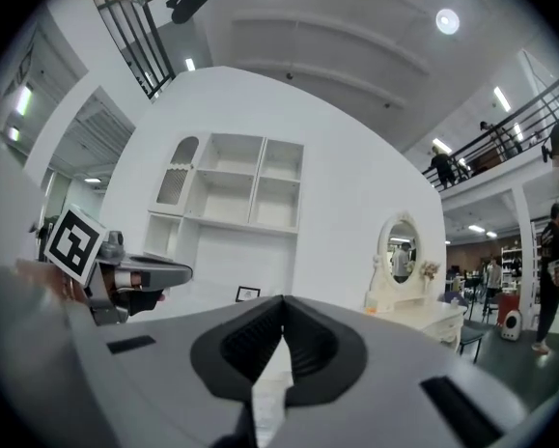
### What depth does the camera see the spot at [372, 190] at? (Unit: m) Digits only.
1.169

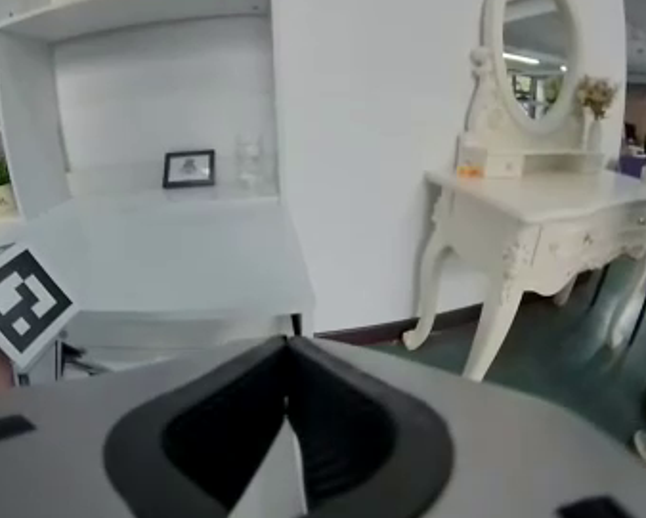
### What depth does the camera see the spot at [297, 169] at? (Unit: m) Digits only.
0.849

